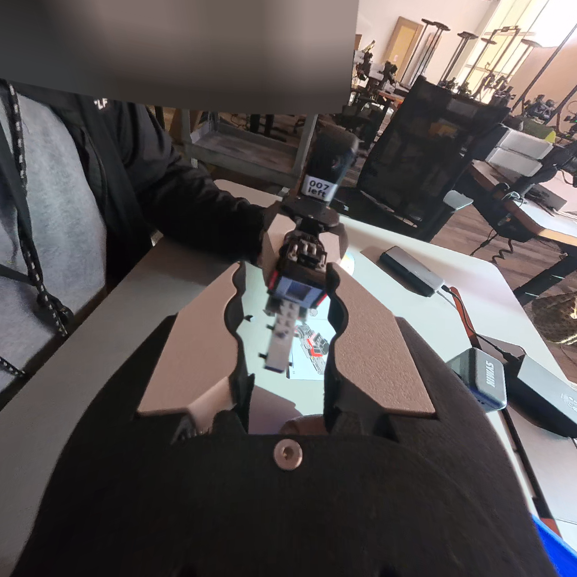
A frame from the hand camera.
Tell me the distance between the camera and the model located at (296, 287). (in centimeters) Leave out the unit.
18.3
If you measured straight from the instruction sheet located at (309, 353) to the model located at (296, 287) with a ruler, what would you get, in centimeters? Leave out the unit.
18.7
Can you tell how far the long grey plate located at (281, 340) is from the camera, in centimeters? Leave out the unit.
18.3
